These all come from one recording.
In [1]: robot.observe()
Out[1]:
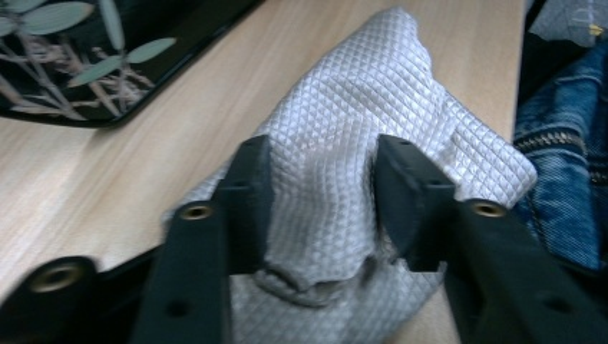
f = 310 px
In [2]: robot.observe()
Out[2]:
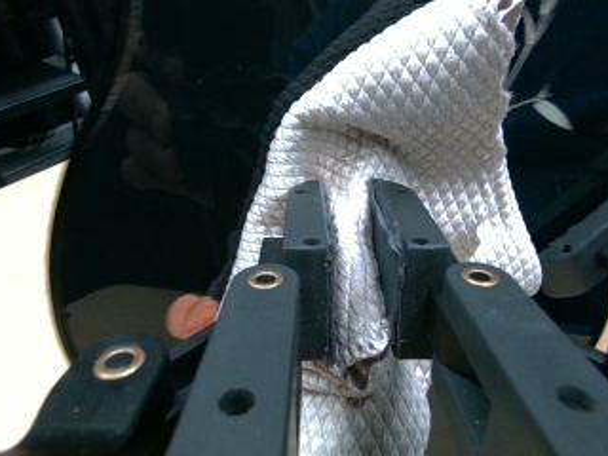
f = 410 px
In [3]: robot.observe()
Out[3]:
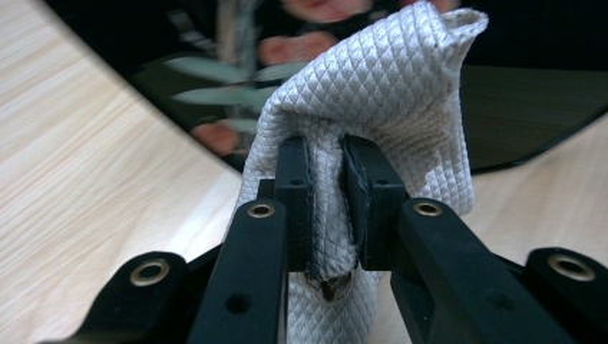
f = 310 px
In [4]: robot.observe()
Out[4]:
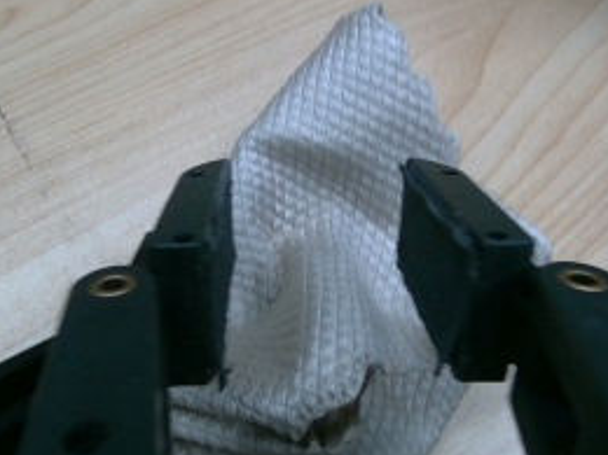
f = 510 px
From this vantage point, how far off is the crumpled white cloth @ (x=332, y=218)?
Approximately 0.112 meters.
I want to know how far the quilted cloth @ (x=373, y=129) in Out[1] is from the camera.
Approximately 0.099 meters.
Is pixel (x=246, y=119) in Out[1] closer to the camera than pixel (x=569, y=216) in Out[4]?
Yes.
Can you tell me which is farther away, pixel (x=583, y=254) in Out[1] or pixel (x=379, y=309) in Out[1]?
Pixel (x=583, y=254) in Out[1].
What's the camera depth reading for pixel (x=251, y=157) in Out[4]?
Approximately 0.112 meters.
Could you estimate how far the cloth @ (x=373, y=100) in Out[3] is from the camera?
Approximately 0.089 meters.
